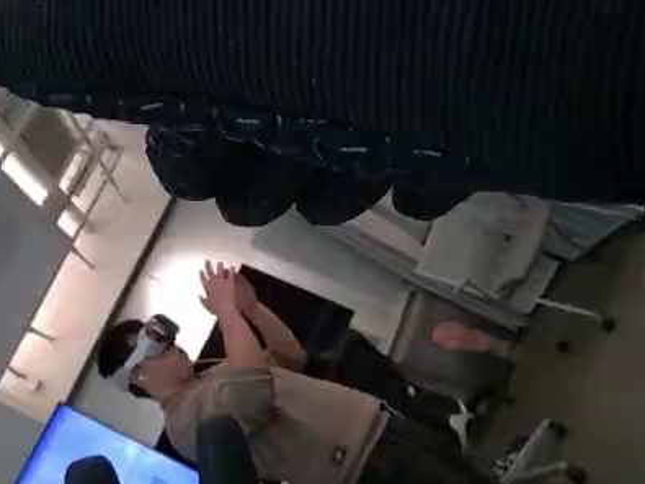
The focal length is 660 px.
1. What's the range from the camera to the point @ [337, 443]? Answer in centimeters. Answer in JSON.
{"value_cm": 131.5}
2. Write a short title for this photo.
Person in a Headset at a Desk
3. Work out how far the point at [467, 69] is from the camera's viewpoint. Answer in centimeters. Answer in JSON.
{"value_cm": 7.5}
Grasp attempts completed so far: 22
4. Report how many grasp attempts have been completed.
22 grasp attempts
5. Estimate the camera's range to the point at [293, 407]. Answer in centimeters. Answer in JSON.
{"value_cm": 134.1}
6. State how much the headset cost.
I can't tell the headset's price from a photo.
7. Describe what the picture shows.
A tilted view of a room shows a seated person wearing a white headset with hands raised together, near a lit blue screen and a pale chair, with dark gripper fingers across the top.
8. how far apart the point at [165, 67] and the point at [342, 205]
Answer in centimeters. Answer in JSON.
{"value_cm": 5.9}
